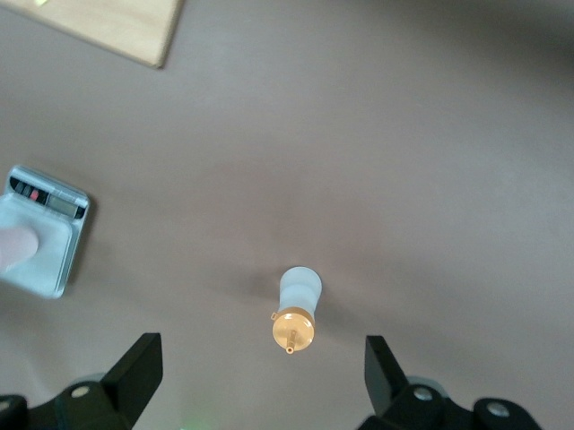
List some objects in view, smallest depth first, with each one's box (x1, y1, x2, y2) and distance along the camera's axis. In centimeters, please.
1. white bottle with orange cap: [272, 266, 322, 354], 52.0 cm
2. light wooden board: [0, 0, 183, 67], 52.3 cm
3. silver digital scale: [0, 166, 90, 298], 58.8 cm

